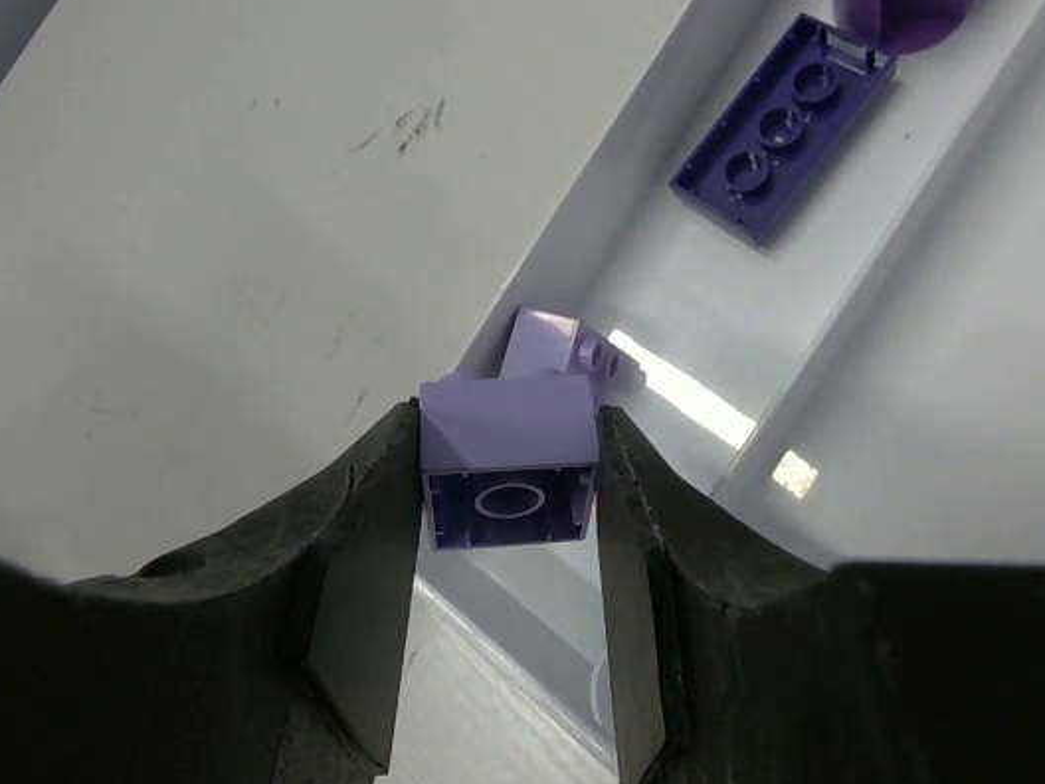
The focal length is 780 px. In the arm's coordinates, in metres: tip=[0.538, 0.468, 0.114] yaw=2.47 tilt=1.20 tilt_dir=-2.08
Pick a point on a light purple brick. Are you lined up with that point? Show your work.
Light purple brick: at (507, 448)
Going straight down, the gripper lands at: (510, 424)
Error right in the image ≈ 0.003 m
Error up in the image ≈ -0.005 m
Image right, in the arm's axes = (cos(yaw), sin(yaw)) = (cos(2.47), sin(2.47)) = (-0.783, 0.622)
Image up, in the arm's axes = (-sin(yaw), cos(yaw)) = (-0.622, -0.783)
Move = error right × image right + error up × image up = 0.003 × (-0.783, 0.622) + (-0.005) × (-0.622, -0.783) = (0.001, 0.006) m
Goal = tip + move = (0.538, 0.468) + (0.001, 0.006) = (0.539, 0.474) m
Distance to move = √(0.001² + 0.006²) = 0.006 m
Lined up (within 0.02 m)? 0.006 < 0.02, so yes
